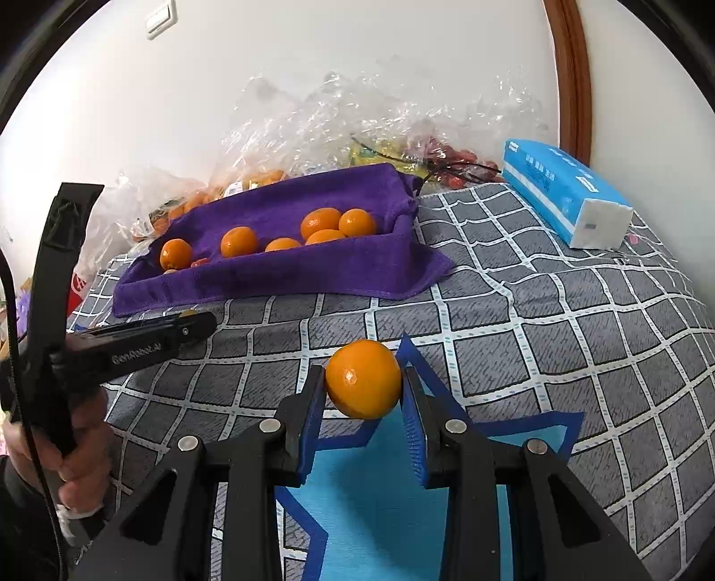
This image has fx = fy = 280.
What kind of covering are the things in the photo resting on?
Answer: A grey and white checked cloth
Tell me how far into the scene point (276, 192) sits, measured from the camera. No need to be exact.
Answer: 361 mm
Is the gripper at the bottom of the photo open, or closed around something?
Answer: Closed around an orange fruit
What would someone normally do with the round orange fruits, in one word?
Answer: Eat
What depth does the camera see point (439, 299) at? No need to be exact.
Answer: 177 mm
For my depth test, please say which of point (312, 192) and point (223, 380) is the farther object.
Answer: point (312, 192)
